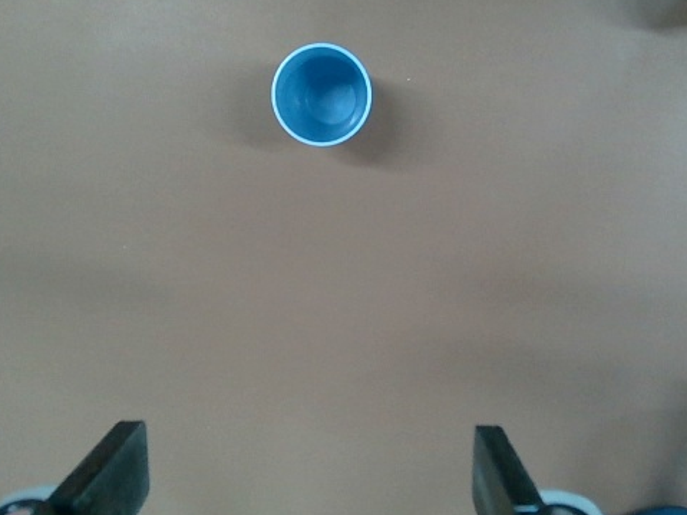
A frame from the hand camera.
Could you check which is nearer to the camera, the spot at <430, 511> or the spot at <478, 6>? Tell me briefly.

the spot at <478, 6>

